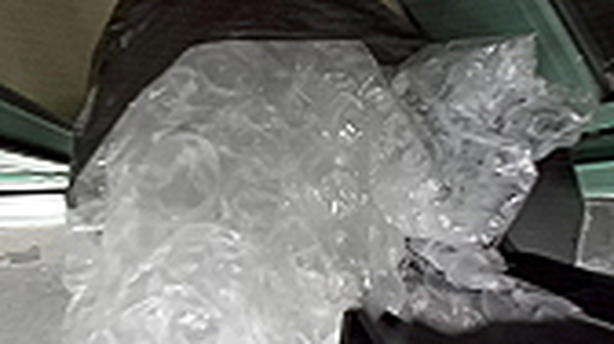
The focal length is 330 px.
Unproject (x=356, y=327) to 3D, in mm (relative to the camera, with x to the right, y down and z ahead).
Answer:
(17, 53, 113)

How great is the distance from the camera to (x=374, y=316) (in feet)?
0.378

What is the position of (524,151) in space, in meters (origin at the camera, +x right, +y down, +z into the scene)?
(0.116, -0.011, 0.177)

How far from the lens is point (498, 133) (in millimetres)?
181

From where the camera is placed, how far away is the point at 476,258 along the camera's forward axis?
18.4cm

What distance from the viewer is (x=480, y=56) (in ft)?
0.582

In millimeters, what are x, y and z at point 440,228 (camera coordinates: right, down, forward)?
(78, 33, 193)

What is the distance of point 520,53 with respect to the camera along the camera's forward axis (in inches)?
6.82

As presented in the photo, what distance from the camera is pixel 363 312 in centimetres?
11.6

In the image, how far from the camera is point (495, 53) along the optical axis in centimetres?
17.5

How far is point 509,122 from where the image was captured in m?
0.179

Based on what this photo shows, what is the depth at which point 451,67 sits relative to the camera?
0.183m

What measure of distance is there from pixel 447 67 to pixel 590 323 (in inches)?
5.26
